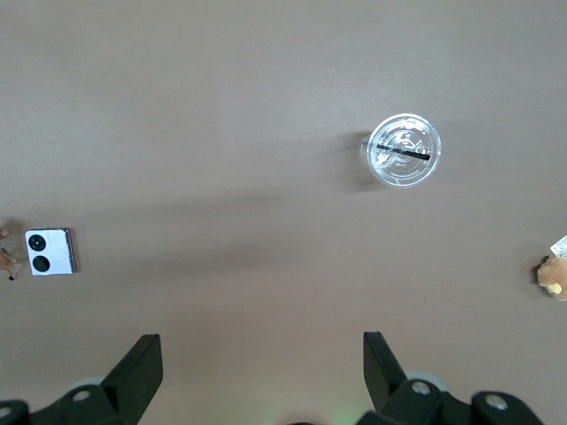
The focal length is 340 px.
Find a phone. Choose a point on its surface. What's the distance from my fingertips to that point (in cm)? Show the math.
Where the fingertips would meet: pixel (263, 338), depth ≈ 16.4 cm
Phone: pixel (50, 253), depth ≈ 61.8 cm
Forward = object depth - fingertip depth = 61.8 - 16.4 = 45.4 cm
Right of the fingertips ≈ -41.6 cm
Down from the fingertips ≈ 1.3 cm
Total distance = √(forward² + right² + down²) = √(45.4² + (-41.6)² + 1.3²) = 61.6 cm
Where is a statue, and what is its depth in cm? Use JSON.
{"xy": [8, 260], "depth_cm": 62.2}
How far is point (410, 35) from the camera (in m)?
0.550
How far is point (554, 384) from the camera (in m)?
0.665
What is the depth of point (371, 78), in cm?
56.4
